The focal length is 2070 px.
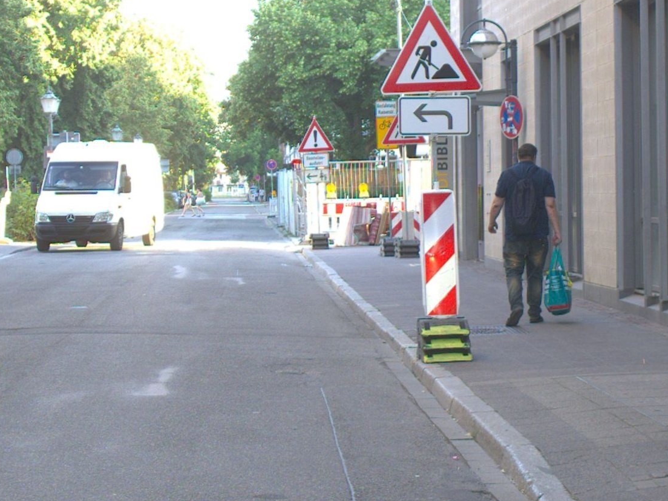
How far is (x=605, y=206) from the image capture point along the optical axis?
78.3 ft

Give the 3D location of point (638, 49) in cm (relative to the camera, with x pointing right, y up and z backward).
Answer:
(319, 210, -2189)

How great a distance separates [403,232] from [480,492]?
37.2m

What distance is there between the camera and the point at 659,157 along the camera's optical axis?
21.8 m

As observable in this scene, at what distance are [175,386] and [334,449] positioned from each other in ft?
12.0

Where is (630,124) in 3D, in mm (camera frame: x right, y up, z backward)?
(3141, 1328, -22085)

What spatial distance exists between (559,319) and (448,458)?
9136 millimetres

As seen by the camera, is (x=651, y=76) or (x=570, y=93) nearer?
(x=651, y=76)

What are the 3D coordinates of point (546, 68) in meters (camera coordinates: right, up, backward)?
(2.92, 2.49, -28.70)

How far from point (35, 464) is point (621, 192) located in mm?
12775

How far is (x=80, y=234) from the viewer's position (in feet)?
148

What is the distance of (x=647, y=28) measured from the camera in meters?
21.8

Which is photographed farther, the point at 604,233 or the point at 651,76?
the point at 604,233

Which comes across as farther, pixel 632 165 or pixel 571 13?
pixel 571 13

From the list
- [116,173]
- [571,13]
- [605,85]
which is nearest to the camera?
[605,85]

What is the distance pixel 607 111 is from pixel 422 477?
12986mm

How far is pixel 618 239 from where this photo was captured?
75.3ft

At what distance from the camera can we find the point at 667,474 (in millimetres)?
10485

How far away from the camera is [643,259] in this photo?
72.1 feet

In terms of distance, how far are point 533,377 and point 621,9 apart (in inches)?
322

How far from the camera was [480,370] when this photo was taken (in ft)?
54.5

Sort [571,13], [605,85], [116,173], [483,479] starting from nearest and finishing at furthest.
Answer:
[483,479] → [605,85] → [571,13] → [116,173]

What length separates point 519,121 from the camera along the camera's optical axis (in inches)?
1148
